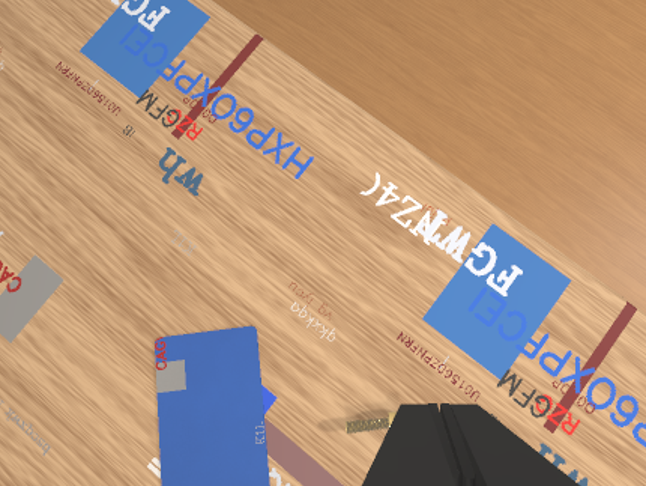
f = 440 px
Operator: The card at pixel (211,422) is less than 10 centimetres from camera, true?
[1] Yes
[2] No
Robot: [2]
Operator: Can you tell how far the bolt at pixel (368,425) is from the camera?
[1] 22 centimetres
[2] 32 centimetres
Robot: [1]
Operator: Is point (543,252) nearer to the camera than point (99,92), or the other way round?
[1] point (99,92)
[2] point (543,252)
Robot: [2]
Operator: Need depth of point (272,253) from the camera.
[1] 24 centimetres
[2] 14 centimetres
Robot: [1]
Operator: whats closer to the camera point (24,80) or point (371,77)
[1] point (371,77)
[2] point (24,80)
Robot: [2]
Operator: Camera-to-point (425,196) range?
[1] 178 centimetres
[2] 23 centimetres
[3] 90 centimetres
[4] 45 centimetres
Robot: [2]
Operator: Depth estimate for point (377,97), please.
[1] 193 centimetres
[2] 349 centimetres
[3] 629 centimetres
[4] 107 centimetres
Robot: [4]
